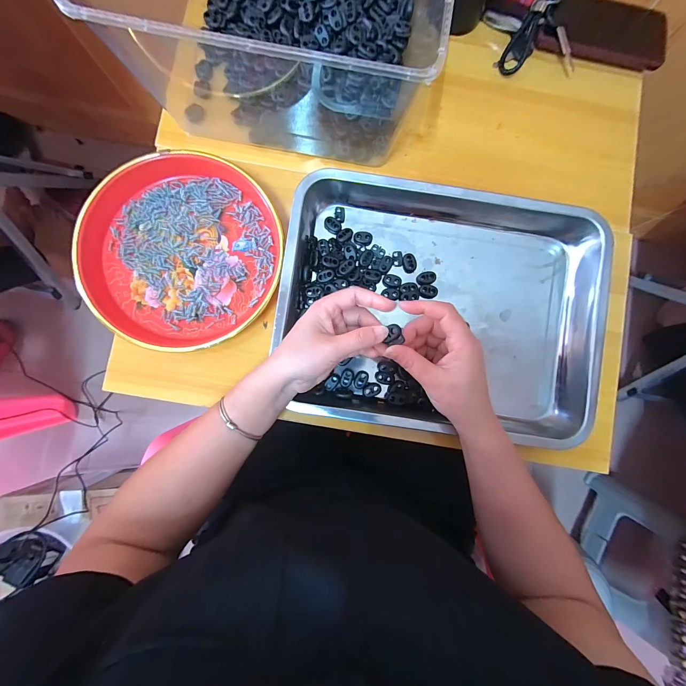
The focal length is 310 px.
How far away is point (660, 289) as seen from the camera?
0.871 m

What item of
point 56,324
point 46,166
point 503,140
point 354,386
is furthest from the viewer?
point 46,166

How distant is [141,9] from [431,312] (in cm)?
75.9

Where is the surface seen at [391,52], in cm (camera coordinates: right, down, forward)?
(5.9, -35.3, 37.1)

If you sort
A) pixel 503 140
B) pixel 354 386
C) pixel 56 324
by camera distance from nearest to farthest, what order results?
pixel 354 386
pixel 503 140
pixel 56 324

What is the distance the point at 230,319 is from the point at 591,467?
1.618 ft

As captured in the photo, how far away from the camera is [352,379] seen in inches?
13.93

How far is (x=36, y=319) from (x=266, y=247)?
936mm

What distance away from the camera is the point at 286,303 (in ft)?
1.074

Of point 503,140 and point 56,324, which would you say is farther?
point 56,324

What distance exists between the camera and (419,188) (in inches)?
13.44

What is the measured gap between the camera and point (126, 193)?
36.0cm

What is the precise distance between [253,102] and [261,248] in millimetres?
188

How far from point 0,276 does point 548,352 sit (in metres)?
1.060

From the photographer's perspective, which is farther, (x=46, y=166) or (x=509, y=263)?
(x=46, y=166)

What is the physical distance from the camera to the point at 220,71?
0.399 m

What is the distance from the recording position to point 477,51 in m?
0.423

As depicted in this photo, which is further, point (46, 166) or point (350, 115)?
point (46, 166)

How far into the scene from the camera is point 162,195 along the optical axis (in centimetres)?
36.4

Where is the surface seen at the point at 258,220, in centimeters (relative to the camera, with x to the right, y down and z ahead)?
(-10.2, -14.7, 36.7)

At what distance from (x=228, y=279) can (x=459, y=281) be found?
0.277m

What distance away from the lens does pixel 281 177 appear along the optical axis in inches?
15.24

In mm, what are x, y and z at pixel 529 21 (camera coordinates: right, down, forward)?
(249, -430, 408)
